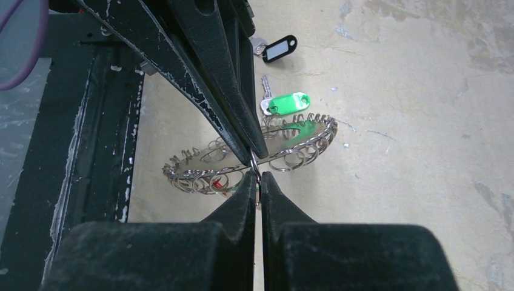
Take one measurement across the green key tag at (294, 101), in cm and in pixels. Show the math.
True size ≈ 4.7 cm
Edges: (269, 108), (309, 98)
Apparent size = √((309 - 269)² + (108 - 98)²) = 41 px
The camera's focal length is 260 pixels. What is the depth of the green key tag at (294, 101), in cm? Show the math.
Depth = focal length × true size / apparent size = 260 × 4.7 / 41 = 29.8 cm
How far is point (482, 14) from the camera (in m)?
0.348
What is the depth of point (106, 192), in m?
0.265
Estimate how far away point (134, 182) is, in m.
0.272
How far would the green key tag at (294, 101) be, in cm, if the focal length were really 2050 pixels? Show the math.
Depth = focal length × true size / apparent size = 2050 × 4.7 / 41 = 235.0 cm
